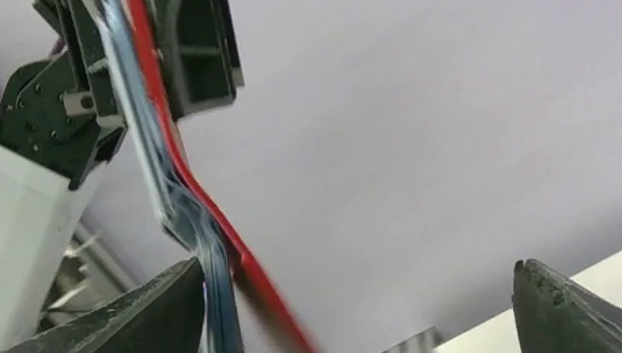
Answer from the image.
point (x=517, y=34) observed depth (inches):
25.2
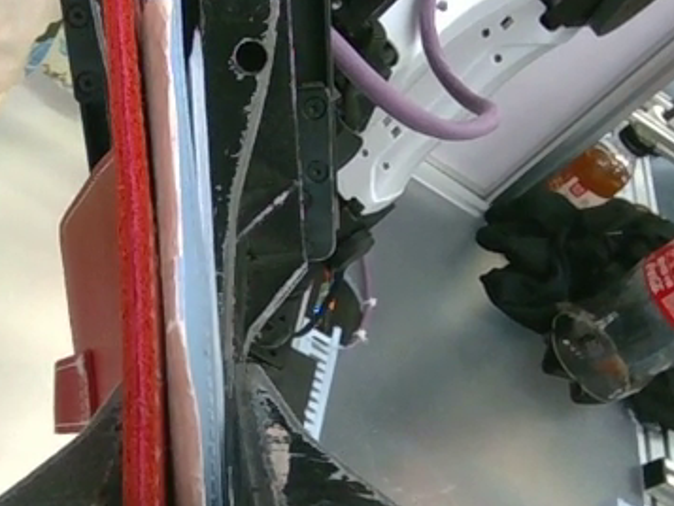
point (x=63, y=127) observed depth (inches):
27.5
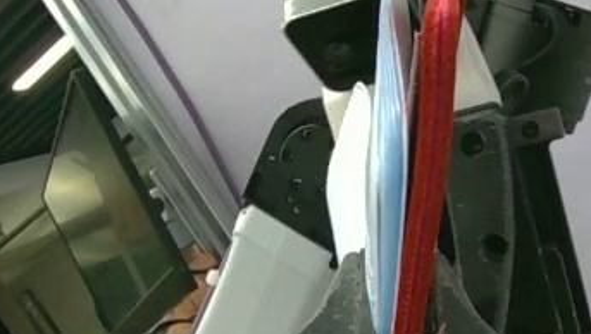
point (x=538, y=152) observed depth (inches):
9.7
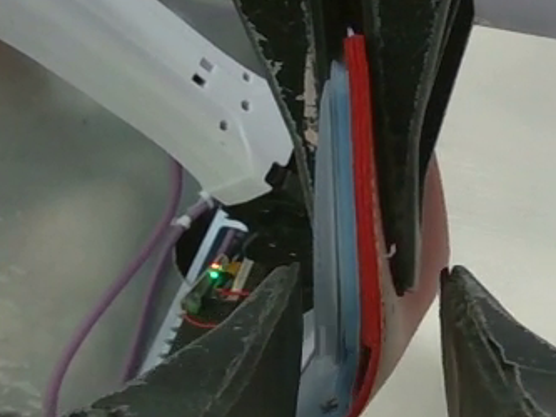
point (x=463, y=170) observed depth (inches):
22.3
